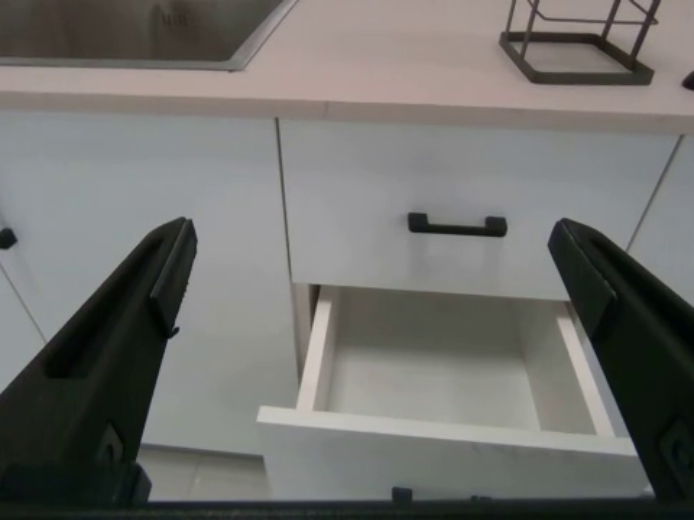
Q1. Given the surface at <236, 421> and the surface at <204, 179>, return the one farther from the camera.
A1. The surface at <236, 421>.

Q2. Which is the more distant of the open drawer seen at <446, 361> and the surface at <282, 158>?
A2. The open drawer seen at <446, 361>.

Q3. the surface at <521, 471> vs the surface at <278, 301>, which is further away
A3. The surface at <278, 301>.

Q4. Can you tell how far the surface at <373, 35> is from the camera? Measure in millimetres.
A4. 636 mm.

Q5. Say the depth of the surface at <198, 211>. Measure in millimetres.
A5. 538 mm.

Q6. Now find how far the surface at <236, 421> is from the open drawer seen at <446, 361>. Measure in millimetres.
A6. 355 mm.

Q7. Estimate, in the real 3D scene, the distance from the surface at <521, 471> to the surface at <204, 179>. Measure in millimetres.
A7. 435 mm.

